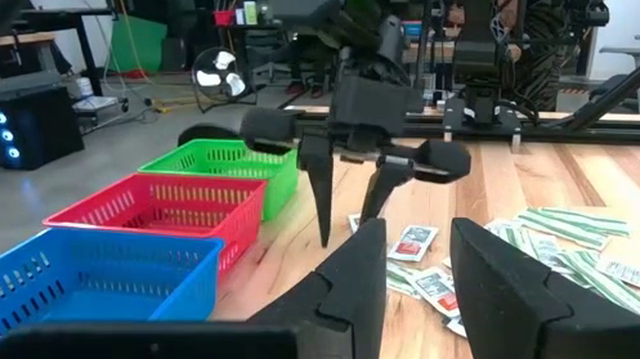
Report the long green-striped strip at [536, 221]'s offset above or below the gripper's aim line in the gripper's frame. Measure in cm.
14.6 cm down
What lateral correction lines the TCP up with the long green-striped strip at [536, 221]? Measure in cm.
14.9 cm right
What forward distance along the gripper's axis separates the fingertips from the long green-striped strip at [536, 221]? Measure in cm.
29.3 cm
